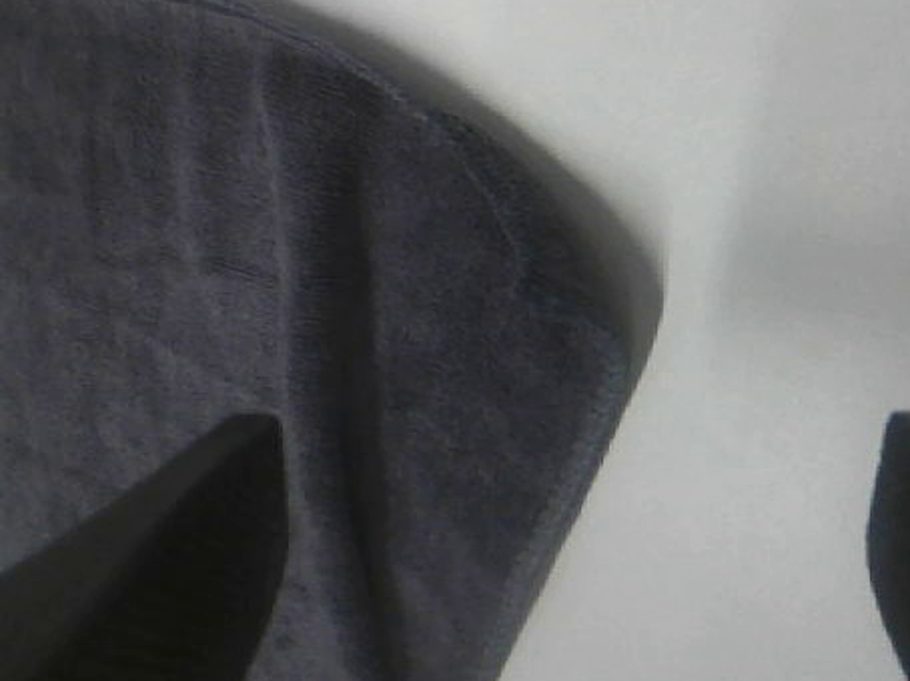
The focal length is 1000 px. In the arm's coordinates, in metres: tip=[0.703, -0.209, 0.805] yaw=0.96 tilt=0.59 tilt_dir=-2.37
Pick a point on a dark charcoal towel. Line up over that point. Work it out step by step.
Dark charcoal towel: at (201, 221)
Going straight down, the gripper lands at: (789, 318)
Error right in the image ≈ -0.156 m
Error up in the image ≈ -0.005 m (as if seen from straight overhead; perspective puts the point's pixel above the landing spot)
Image right, in the arm's axes = (cos(yaw), sin(yaw)) = (cos(0.96), sin(0.96)) = (0.574, 0.819)
Image up, in the arm's axes = (-sin(yaw), cos(yaw)) = (-0.819, 0.574)
Move = error right × image right + error up × image up = -0.156 × (0.574, 0.819) + (-0.005) × (-0.819, 0.574) = (-0.085, -0.131) m
Goal = tip + move = (0.703, -0.209) + (-0.085, -0.131) = (0.618, -0.340) m
Distance to move = √((-0.085)² + (-0.131)²) = 0.156 m
Lined up already (within 0.02 m)? 0.156 ≥ 0.02, so no
